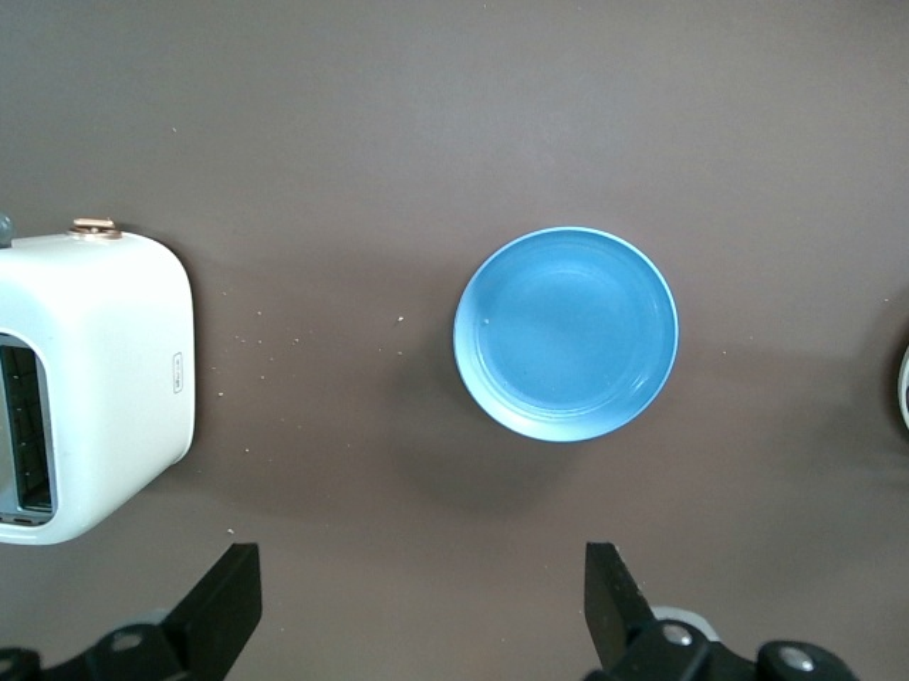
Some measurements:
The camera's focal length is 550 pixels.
(1) If the photo were rotated a quarter turn counterclockwise, would the white toaster end up nearer the top or bottom?
Solution: Bottom
(2) Which image half, right or left, should the arm drop a lid in so it is on the other side from the white toaster?
Solution: Right
